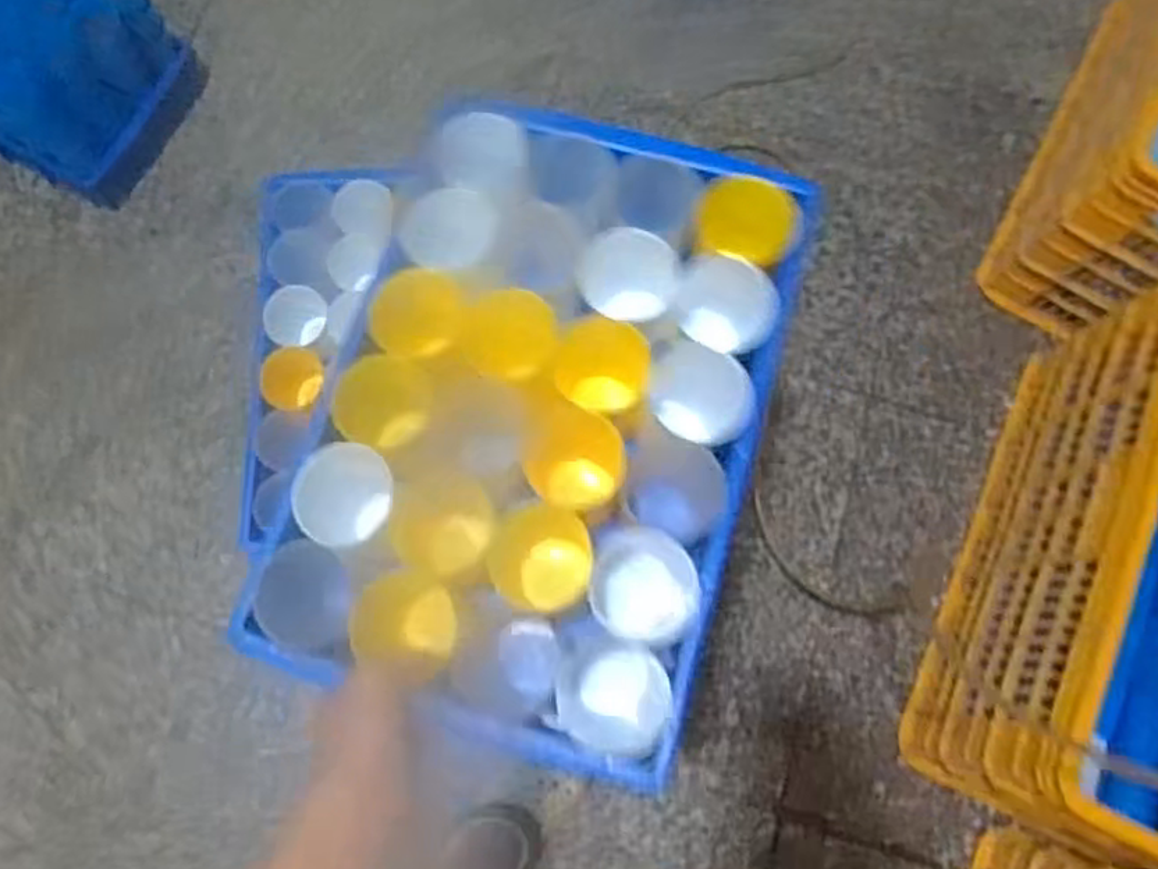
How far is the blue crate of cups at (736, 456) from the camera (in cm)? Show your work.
Edges: (626, 126), (472, 735)
True size ≈ 42.0 cm
Size in pixels = √((626 - 472)² + (735 - 126)²) = 628 px
Focal length ≈ 930 px
Depth = focal length × true size / size in pixels = 930 × 42.0 / 628 = 62.2 cm
